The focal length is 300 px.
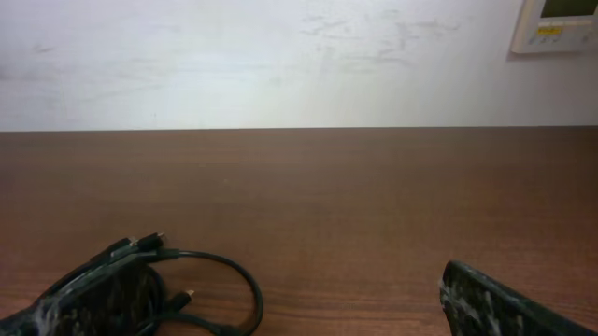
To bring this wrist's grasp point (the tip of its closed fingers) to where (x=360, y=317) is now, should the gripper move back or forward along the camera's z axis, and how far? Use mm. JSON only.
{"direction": "forward", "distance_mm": 169}

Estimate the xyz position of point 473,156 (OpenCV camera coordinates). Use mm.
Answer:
(296, -17, 504)

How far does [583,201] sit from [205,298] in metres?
0.48

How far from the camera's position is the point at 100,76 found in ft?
2.02

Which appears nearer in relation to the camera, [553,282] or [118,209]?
[553,282]

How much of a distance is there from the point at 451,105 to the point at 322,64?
0.27m

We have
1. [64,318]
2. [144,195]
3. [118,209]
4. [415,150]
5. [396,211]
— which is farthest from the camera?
[415,150]

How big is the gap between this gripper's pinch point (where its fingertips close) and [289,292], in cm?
21.3

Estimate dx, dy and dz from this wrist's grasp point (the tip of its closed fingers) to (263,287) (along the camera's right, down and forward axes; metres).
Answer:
(-0.032, 0.083, 0.200)

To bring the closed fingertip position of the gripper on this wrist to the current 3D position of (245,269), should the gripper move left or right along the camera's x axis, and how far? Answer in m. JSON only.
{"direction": "left", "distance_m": 0.053}

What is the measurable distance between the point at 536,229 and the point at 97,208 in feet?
1.85

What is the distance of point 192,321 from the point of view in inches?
10.45

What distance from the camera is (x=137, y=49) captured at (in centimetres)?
58.4

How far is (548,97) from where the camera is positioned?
56.7 centimetres

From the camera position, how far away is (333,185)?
1.466 ft

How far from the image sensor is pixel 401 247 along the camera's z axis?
1.092ft

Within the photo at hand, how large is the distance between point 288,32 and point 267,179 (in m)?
0.28

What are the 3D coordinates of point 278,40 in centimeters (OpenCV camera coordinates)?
(-3.2, -23.4, 56.0)

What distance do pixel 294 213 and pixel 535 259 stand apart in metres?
0.27

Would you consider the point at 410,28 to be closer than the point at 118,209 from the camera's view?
No

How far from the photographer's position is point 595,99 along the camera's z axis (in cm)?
56.1

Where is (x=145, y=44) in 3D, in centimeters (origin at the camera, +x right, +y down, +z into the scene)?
(-29.0, -23.6, 57.9)

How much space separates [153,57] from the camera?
58.9 centimetres

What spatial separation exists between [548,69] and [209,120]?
654mm

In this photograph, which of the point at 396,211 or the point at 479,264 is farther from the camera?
the point at 396,211

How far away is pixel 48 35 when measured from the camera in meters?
0.58

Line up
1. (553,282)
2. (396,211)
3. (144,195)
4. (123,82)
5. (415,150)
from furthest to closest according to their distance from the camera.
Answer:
(123,82)
(415,150)
(144,195)
(396,211)
(553,282)
